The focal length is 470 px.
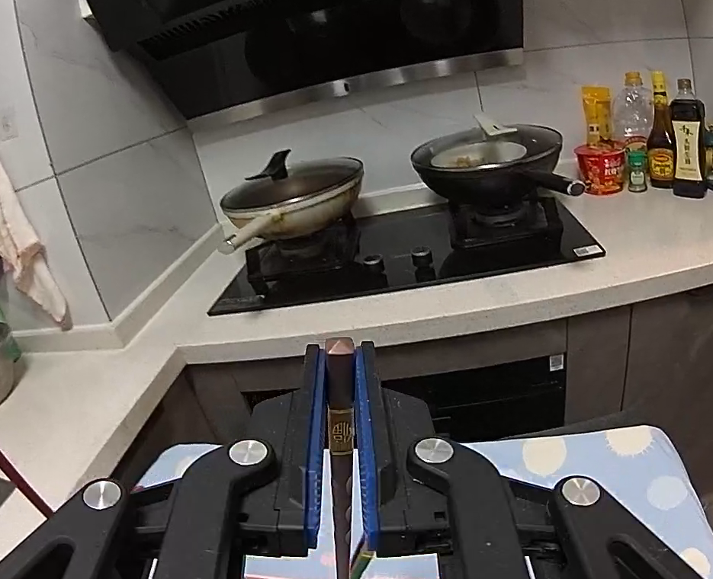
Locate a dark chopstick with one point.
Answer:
(340,494)

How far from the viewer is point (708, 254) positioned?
0.662 metres

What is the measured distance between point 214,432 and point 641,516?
2.610 feet

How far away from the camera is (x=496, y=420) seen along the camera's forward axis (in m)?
0.833

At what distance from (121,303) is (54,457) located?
1.276 ft

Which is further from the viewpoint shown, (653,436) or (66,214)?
(66,214)

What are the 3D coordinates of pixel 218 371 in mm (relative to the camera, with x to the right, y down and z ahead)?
(-255, 156, 849)

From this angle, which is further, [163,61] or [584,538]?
[163,61]

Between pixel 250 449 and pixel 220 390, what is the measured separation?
0.840 metres

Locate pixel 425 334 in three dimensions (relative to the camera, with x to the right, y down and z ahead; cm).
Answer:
(11.1, 7.3, 74.9)

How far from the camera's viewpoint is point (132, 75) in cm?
95.6

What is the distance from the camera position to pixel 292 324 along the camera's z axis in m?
0.811

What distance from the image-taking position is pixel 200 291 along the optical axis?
1034mm

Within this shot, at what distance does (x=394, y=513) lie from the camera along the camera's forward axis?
0.073 meters

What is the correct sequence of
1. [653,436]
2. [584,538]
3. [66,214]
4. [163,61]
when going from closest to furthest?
[584,538], [653,436], [66,214], [163,61]

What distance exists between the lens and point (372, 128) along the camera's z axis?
1186 millimetres

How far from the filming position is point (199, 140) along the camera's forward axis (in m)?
1.247

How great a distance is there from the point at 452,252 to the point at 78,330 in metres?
0.775
